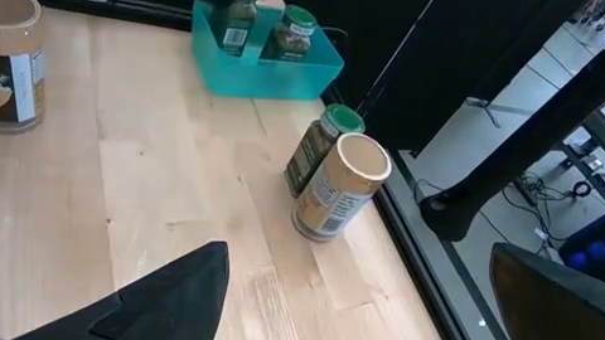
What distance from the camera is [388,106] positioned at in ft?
5.839

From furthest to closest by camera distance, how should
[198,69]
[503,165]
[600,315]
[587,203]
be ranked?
[587,203], [503,165], [198,69], [600,315]

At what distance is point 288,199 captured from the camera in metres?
0.458

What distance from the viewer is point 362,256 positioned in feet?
1.466

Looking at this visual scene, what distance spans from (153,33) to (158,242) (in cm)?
31.8

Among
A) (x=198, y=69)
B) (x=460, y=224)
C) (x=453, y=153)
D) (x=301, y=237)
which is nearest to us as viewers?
(x=301, y=237)

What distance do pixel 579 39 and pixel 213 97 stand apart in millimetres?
5246

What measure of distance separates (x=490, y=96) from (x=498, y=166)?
1.284 metres

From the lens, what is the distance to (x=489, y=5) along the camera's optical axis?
58.43 inches

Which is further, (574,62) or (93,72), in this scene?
(574,62)

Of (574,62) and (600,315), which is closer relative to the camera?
(600,315)

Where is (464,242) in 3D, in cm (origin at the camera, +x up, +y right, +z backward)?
(-34.5, 77.0, -189.8)

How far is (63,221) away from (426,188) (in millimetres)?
1857

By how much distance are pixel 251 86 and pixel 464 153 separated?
2.123 m

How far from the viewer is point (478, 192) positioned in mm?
1702

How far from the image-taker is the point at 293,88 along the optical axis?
0.565 metres

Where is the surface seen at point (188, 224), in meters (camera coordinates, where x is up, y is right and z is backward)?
(-0.052, -0.107, -0.387)

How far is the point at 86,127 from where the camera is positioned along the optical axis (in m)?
0.412

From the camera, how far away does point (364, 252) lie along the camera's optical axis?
452mm

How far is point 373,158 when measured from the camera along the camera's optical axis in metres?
0.386

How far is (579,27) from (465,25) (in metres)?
4.153

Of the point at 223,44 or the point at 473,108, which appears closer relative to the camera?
the point at 223,44

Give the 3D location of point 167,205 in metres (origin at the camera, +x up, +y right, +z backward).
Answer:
(-0.034, -0.128, -0.391)
